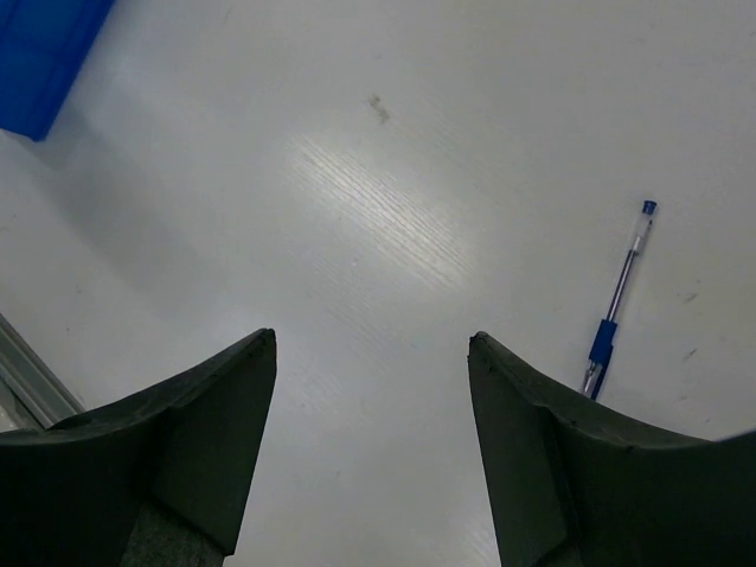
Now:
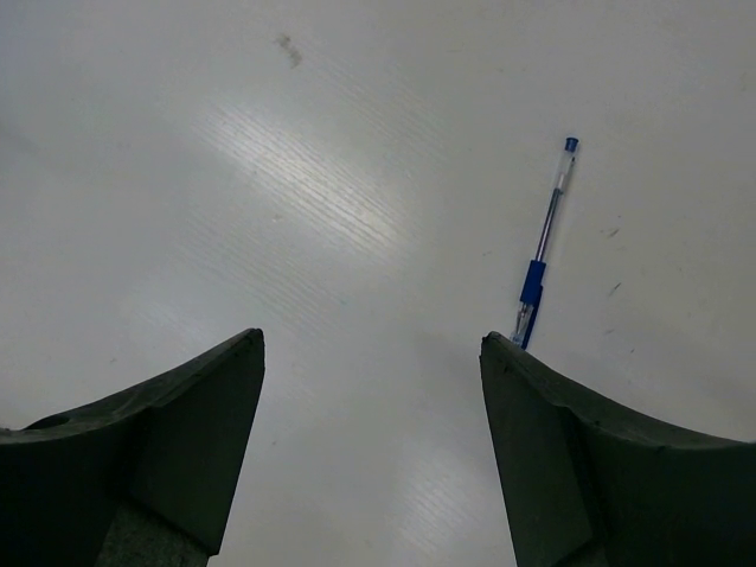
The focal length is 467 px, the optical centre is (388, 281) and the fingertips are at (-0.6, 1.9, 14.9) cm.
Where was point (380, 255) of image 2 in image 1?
[452, 303]
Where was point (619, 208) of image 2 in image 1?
[697, 273]
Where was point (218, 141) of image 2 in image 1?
[308, 189]
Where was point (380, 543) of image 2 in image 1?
out of view
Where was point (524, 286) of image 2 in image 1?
[594, 344]
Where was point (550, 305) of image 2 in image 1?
[620, 365]
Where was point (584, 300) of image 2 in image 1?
[657, 364]
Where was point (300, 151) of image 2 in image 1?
[382, 201]
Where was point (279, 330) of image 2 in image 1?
[351, 368]
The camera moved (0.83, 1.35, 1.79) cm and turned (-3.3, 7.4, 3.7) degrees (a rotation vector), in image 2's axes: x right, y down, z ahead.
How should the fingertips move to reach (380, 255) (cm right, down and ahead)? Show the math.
Match in image 1: (452, 303)
Lens distortion: small
With the camera's turn undone = (452, 303) rotated by (3.3, -7.4, -3.7) degrees = (392, 274)
Parallax in y = 274 − 255 = 19 px
Pixels from centre = 274 − 281 = -7 px
Depth = (focal length × move down − pixels from centre × move ahead) / parallax = (467 × 1.35 − (-7) × 1.79) / 19 = (630.45 − (-12.53)) / 19 = 642.98 / 19 = 33.8 cm
Right of the camera = (x − centre x) × depth / focal length = (380 − 388) × 33.8 / 467 = -0.6 cm
Down from the camera = (y − centre y) × depth / focal length = (255 − 281) × 33.8 / 467 = -1.9 cm
From the fingertips = (right, down, depth) − fingertips = (-0.6, -1.9, 33.8) − (-0.6, 1.9, 14.9) = (0.0, -3.8, 18.9) cm
Would the fingertips close on that exact spot? no
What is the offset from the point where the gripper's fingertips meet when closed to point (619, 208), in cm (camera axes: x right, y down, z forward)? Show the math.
Match in image 1: (697, 273)
Lens distortion: small
With the camera's turn undone = (697, 273) rotated by (3.3, -7.4, -3.7) degrees = (616, 231)
Parallax in y = 231 − 208 = 23 px
Pixels from centre = 231 − 281 = -50 px
Depth = (focal length × move down − pixels from centre × move ahead) / parallax = (467 × 1.35 − (-50) × 1.79) / 23 = (630.45 − (-89.5)) / 23 = 719.95 / 23 = 31.3 cm
Right of the camera = (x − centre x) × depth / focal length = (619 − 388) × 31.3 / 467 = 15.5 cm
Down from the camera = (y − centre y) × depth / focal length = (208 − 281) × 31.3 / 467 = -4.9 cm
From the fingertips = (right, down, depth) − fingertips = (15.5, -4.9, 31.3) − (-0.6, 1.9, 14.9) = (16.1, -6.8, 16.4) cm
Would the fingertips close on that exact spot? no
